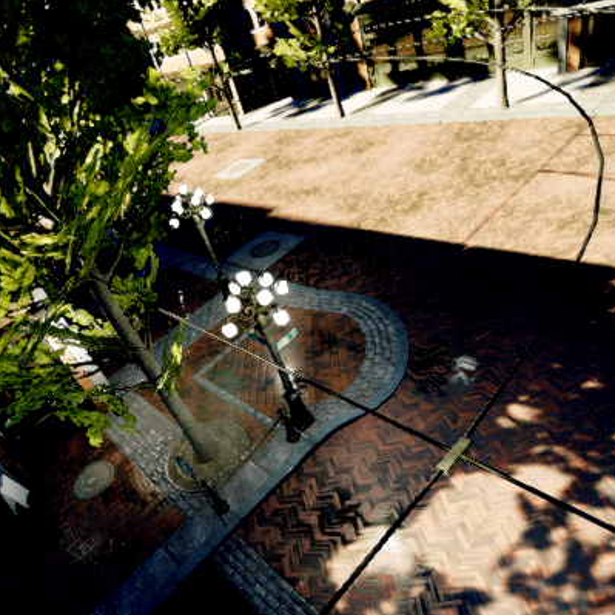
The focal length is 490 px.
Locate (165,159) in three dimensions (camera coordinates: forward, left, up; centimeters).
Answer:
(696, 204, 209)

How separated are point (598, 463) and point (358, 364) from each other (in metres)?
4.68

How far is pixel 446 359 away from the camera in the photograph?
1069 centimetres

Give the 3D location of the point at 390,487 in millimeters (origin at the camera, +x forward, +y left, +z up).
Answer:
(8511, -1384, -3110)

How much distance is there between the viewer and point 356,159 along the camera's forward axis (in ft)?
69.2

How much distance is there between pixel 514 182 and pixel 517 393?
8506 mm

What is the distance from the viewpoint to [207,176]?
25459 mm

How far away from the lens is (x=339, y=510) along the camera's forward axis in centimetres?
836

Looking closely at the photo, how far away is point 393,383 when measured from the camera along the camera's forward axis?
1042 centimetres

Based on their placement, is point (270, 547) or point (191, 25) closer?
point (270, 547)

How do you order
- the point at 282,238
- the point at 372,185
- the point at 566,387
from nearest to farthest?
the point at 566,387, the point at 282,238, the point at 372,185

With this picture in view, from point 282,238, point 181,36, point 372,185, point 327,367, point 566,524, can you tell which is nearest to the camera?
point 566,524

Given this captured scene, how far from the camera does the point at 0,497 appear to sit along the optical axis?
34.3 feet

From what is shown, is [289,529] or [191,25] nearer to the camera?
[289,529]

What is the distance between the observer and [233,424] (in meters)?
10.4

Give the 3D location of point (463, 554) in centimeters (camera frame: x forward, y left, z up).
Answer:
(737, -224, -364)

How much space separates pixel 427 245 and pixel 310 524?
28.7 feet

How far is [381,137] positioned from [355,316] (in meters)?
12.3

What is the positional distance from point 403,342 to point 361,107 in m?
18.4

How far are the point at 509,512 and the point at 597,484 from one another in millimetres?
1325

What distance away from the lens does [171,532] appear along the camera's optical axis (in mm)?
8636

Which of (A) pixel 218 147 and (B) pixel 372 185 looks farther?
(A) pixel 218 147

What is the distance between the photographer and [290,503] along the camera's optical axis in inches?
342
